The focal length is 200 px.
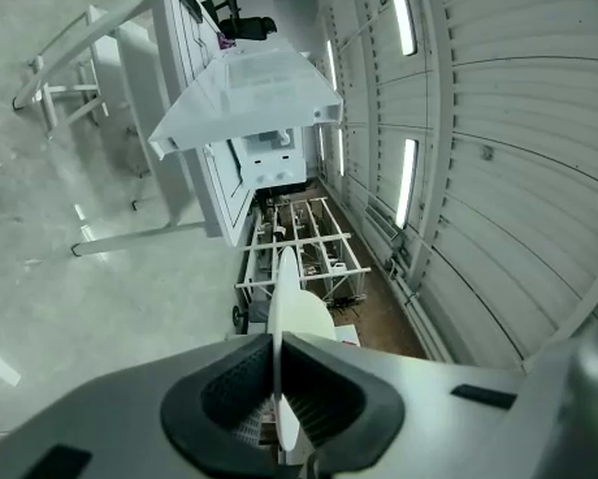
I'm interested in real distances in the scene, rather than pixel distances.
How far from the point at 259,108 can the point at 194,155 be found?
1.019 feet

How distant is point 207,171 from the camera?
439mm

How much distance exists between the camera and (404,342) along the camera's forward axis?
251.7 centimetres

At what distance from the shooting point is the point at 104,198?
2.449 ft

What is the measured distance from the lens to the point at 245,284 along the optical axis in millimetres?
2764

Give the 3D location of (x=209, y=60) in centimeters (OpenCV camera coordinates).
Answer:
(-26.2, -57.1, 45.1)

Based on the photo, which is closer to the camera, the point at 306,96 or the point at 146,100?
the point at 306,96

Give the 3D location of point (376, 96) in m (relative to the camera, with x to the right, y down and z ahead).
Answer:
(1.524, -2.662, 3.170)

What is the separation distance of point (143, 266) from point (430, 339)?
10.589 ft

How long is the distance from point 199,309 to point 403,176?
290.3 centimetres

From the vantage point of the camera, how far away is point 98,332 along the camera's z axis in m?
0.602

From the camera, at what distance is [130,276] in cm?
90.2

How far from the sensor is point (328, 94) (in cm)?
21.1

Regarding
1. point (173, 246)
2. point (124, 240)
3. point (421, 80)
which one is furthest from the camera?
point (421, 80)

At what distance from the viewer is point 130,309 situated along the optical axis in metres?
0.858

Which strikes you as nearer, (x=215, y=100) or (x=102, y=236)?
(x=215, y=100)

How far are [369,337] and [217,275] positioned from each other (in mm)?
2254

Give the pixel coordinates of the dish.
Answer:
(286,297)
